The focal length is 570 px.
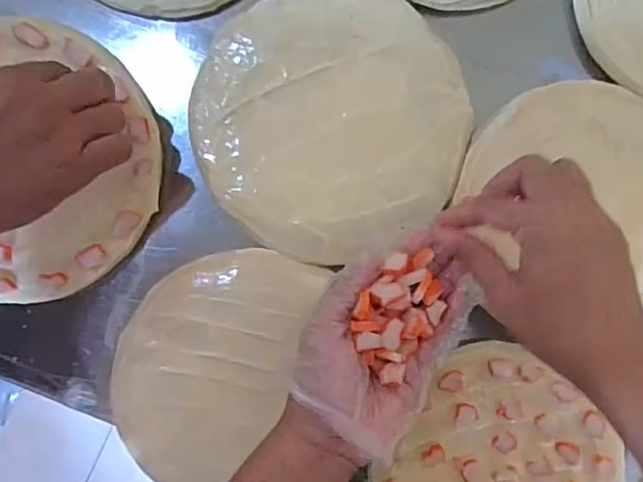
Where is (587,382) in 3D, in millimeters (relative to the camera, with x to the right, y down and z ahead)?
(138, 73, 288)

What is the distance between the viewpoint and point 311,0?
0.426 metres

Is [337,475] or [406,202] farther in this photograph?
[406,202]

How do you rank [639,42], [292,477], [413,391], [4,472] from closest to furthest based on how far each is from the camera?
[292,477]
[413,391]
[639,42]
[4,472]

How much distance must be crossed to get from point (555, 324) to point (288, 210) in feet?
0.699

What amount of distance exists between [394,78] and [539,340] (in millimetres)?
224

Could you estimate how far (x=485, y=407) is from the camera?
43.4 centimetres

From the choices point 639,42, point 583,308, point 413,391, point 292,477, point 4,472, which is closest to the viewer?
point 583,308

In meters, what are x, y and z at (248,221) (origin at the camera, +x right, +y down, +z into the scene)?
(-0.054, -0.014, 0.428)

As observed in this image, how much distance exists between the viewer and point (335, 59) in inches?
16.64

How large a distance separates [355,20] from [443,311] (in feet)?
0.734

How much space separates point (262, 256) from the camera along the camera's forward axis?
0.432 metres

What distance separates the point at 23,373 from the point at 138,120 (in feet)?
0.702

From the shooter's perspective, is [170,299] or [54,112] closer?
[54,112]

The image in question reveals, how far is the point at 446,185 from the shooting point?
433mm

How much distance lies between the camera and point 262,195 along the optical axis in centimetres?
42.8

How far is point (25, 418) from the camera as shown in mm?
1278

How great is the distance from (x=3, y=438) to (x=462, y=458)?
1183 mm

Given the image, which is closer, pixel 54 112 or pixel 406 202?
pixel 54 112

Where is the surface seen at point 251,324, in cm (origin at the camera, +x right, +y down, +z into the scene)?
(-5.1, 6.3, 43.0)

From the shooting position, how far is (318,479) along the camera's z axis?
0.334 meters

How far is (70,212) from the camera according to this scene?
42.6 cm

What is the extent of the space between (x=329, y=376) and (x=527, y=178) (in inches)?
6.42
